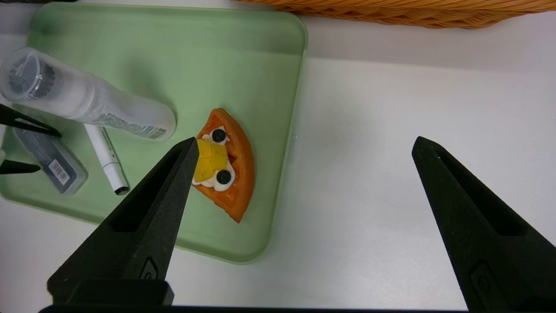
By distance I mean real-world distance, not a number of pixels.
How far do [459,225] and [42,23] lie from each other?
536 millimetres

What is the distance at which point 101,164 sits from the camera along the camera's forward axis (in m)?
0.326

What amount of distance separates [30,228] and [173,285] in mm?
216

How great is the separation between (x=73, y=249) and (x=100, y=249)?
0.355 meters

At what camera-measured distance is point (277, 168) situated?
0.296m

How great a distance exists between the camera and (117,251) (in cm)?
6.9

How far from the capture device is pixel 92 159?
348 millimetres

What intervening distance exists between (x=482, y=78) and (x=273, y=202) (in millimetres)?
235

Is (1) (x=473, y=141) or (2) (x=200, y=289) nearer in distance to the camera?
(1) (x=473, y=141)

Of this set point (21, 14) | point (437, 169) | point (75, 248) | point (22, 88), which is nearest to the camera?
point (437, 169)

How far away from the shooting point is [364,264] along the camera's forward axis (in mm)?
269

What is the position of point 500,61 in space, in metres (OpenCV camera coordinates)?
(0.208, -0.092, 0.264)

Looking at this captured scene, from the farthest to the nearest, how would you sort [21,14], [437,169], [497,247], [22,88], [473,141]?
[21,14] → [473,141] → [22,88] → [437,169] → [497,247]

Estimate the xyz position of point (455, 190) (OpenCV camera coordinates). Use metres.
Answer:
(0.052, 0.010, 0.083)

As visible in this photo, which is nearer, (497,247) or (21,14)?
(497,247)

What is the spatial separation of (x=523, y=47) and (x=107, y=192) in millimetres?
466

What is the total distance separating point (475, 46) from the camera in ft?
0.886

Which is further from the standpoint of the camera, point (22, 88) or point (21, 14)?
point (21, 14)

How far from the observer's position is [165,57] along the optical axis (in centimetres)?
34.2

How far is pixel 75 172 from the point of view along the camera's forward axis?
13.28 inches

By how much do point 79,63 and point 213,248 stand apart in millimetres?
302

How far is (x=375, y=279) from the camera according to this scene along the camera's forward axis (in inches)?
10.45

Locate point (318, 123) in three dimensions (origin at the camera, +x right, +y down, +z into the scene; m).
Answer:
(0.039, -0.036, 0.294)
